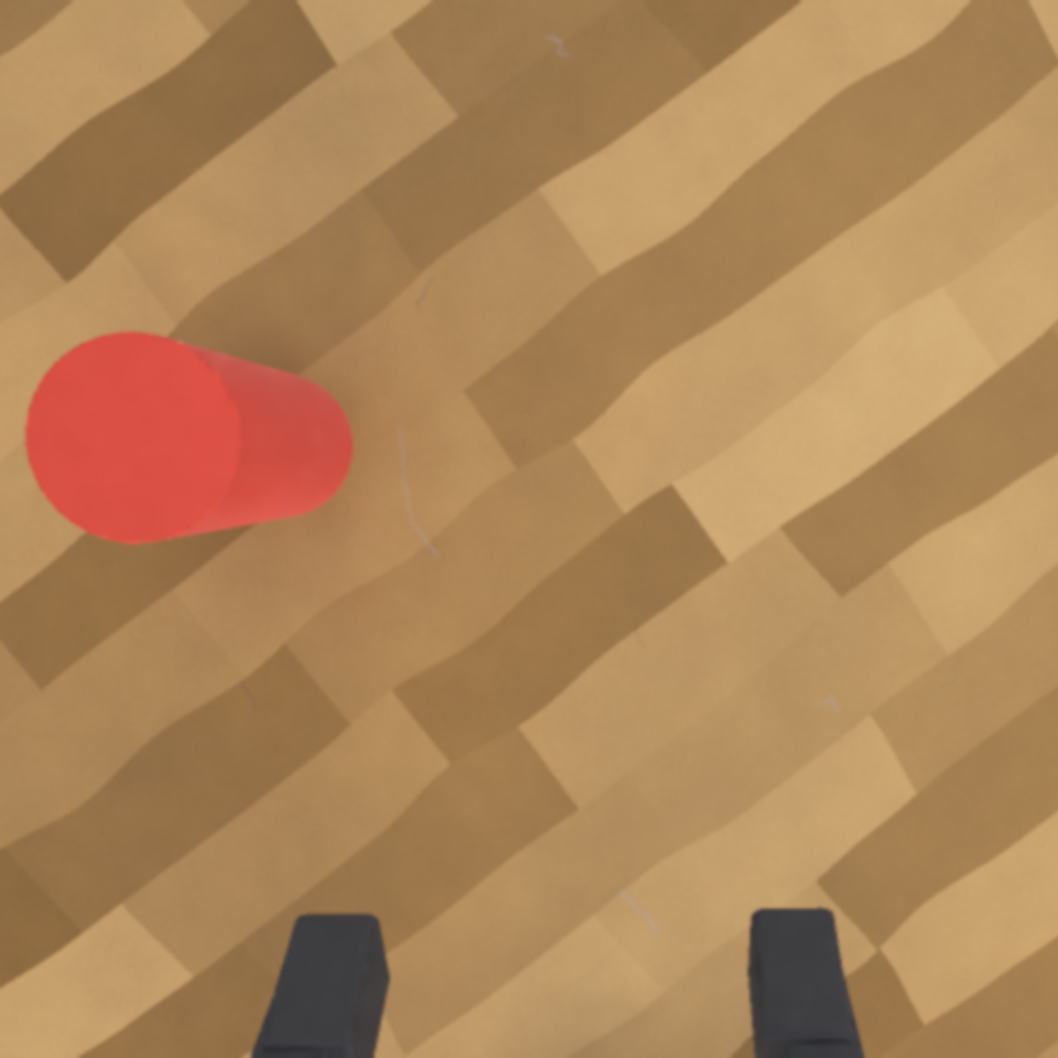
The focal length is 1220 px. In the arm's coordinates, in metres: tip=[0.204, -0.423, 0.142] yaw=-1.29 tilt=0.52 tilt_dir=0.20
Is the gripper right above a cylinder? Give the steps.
Cylinder: at (179, 439)
Spot straight below the gripper: (579, 732)
Error right in the picture ≈ -0.053 m
Error up in the picture ≈ 0.059 m
Picture right, in the arm's axes = (cos(yaw), sin(yaw)) = (cos(-1.29), sin(-1.29)) = (0.277, -0.961)
Picture up, in the arm's axes = (-sin(yaw), cos(yaw)) = (0.961, 0.277)
Move = error right * picture right + error up * picture up = -0.053 * (0.277, -0.961) + 0.059 * (0.961, 0.277) = (0.042, 0.067) m
Goal = tip + move = (0.204, -0.423) + (0.042, 0.067) = (0.246, -0.356) m
Length of the move = sqrt(0.042^2 + 0.067^2) = 0.079 m
Lined up (within 0.02 m)? 0.079 >= 0.02, so no
